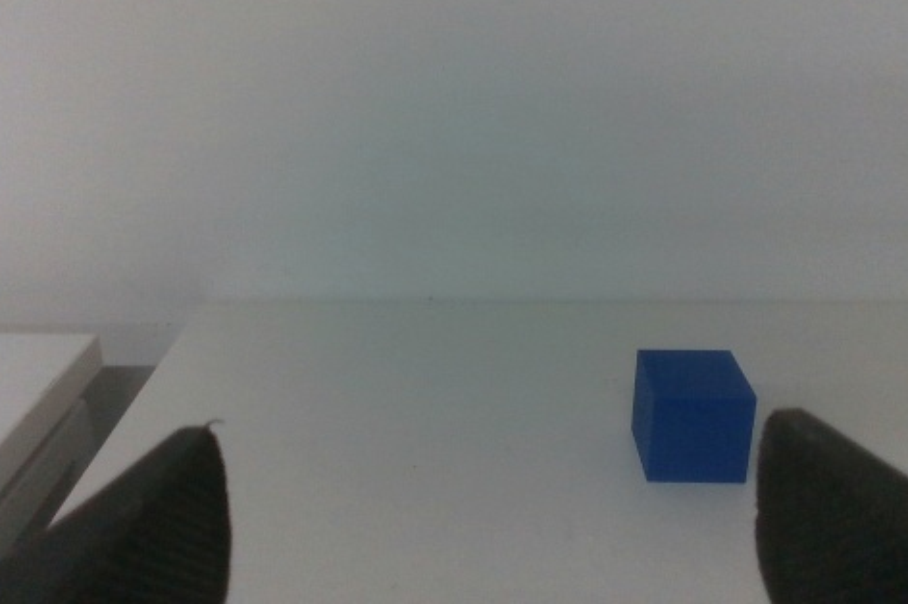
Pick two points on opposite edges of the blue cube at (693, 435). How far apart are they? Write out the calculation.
Actual size ~ 6.9 cm
Endpoints: (693, 351), (693, 481)
Size in the image = 481 - 351 = 130 px
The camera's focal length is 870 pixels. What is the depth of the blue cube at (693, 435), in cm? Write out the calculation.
Depth = focal length * actual size / size in the image = 870 * 6.9 / 130 = 46.2 cm
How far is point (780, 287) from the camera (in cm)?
65.2
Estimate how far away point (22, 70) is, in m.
0.592
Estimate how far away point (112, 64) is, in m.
0.590
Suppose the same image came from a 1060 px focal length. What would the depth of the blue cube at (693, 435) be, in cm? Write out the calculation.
Depth = focal length * actual size / size in the image = 1060 * 6.9 / 130 = 56.3 cm
